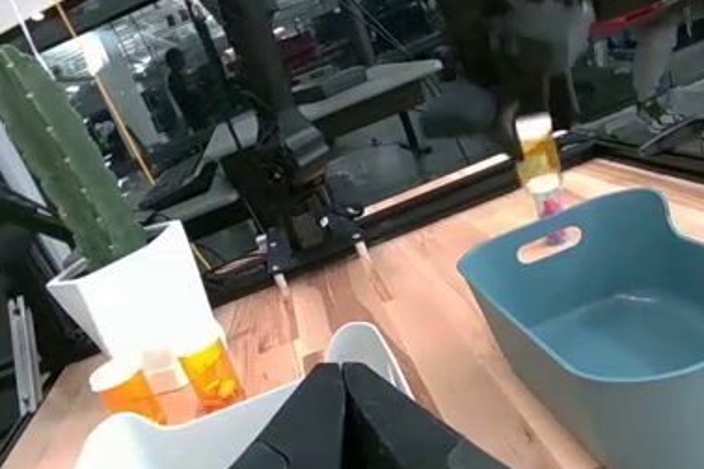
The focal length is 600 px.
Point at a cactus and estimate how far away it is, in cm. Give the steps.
Position in the image: (43, 123)
Opposite edges: (30, 168), (88, 134)
Size in pixels = √((88 - 30)² + (168 - 134)²) = 67 px
Real size ≈ 6.5 cm
Distance = focal length · real size / size in pixels = 600 · 6.5 / 67 = 58.2 cm
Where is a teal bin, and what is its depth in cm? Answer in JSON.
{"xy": [652, 332], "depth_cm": 39.0}
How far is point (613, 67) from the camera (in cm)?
310.8
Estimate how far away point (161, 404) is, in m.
0.57
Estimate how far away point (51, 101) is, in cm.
57.5
